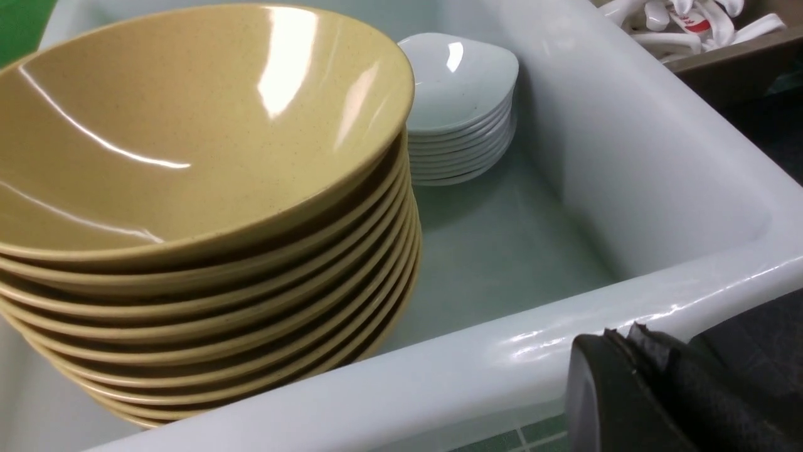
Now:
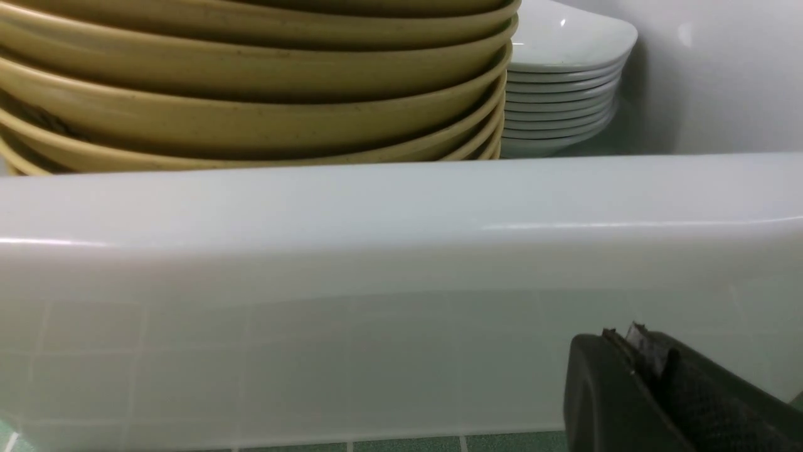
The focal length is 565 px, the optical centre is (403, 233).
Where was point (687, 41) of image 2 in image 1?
[556, 74]
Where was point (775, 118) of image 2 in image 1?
[623, 154]
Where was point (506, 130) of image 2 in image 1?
[430, 174]
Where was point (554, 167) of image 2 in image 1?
[443, 351]
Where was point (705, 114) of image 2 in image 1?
[579, 137]
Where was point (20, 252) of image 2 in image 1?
out of view
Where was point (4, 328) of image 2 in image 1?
out of view
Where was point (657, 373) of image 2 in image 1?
on the gripper
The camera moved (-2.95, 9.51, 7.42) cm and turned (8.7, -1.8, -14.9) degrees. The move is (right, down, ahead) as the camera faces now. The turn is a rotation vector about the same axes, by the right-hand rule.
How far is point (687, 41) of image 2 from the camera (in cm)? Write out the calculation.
In image 1: (556, 74)
Lens distortion: small
With the camera's turn undone = (556, 74) rotated by (-8.7, 1.8, 14.9) degrees = (595, 207)
Shift in y = 207 - 41 = 166 px
Pixels from centre = 207 - 233 = -26 px
Depth = (focal length * move down - pixels from centre * move ahead) / shift = (565 * 9.51 - (-26) * 7.42) / 166 = (5373.15 - (-192.92)) / 166 = 5566.07 / 166 = 33.5 cm
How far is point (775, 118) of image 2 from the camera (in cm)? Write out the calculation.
In image 1: (623, 154)
Lens distortion: small
With the camera's turn undone = (623, 154) rotated by (-8.7, 1.8, 14.9) degrees = (645, 301)
Shift in y = 301 - 118 = 183 px
Pixels from centre = 301 - 233 = 68 px
Depth = (focal length * move down - pixels from centre * move ahead) / shift = (565 * 9.51 - 68 * 7.42) / 183 = (5373.15 - 504.56) / 183 = 4868.59 / 183 = 26.6 cm
